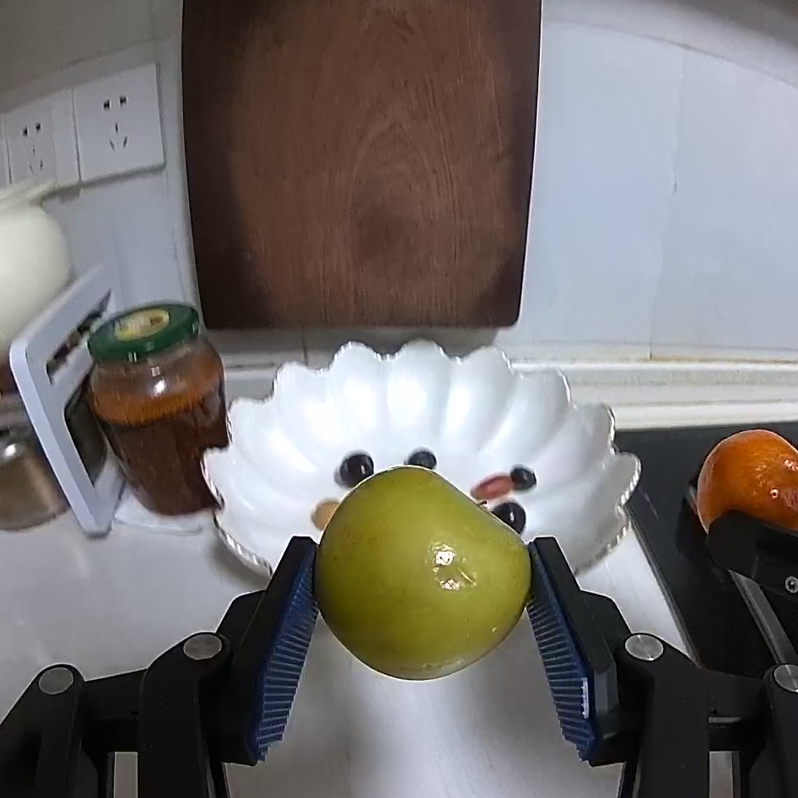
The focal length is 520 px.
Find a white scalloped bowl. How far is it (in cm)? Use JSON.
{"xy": [486, 416], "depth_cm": 44.1}
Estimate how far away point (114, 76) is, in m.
0.302
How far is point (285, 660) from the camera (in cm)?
8.1
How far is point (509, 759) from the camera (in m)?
0.222
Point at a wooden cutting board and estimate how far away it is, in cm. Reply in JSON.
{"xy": [359, 54], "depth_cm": 30.3}
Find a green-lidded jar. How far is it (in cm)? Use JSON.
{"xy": [158, 389], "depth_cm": 30.7}
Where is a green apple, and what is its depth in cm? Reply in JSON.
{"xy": [420, 579], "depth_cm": 9.3}
